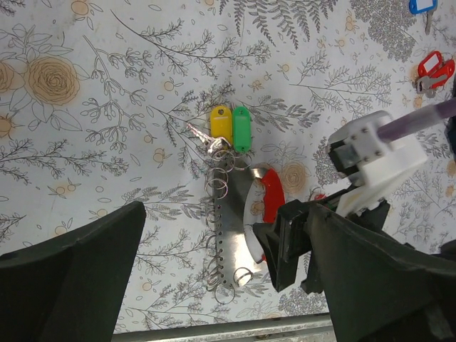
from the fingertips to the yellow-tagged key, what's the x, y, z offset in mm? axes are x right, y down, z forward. (-5, -80, 132)
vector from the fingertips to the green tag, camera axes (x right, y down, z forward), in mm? (16, -80, 140)
